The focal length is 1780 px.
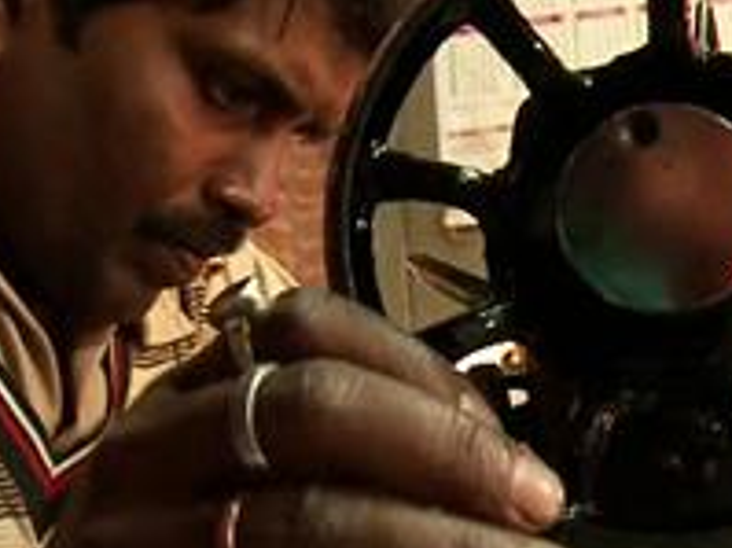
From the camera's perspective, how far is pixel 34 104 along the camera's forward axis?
1231mm

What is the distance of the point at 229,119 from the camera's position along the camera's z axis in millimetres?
1222

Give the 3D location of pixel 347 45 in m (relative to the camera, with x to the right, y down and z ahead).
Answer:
(-0.01, -0.16, 1.23)

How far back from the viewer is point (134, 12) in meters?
1.22

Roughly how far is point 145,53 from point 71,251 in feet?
0.47

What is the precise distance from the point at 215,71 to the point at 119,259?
0.48 feet

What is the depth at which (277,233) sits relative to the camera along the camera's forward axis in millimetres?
2244

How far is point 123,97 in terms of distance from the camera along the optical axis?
1207 mm

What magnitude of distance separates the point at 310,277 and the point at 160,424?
1.76 metres

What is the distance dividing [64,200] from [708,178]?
609mm

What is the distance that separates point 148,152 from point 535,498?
2.35 feet

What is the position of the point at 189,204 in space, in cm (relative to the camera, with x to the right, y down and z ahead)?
(-12, -5, 124)

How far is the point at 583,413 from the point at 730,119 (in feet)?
0.46

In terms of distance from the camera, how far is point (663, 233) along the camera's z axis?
0.72 m

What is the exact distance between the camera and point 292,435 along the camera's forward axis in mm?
521

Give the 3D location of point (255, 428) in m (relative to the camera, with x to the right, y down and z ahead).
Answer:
(-0.03, 0.04, 0.52)

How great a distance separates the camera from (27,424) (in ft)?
3.91

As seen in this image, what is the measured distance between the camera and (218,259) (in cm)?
134
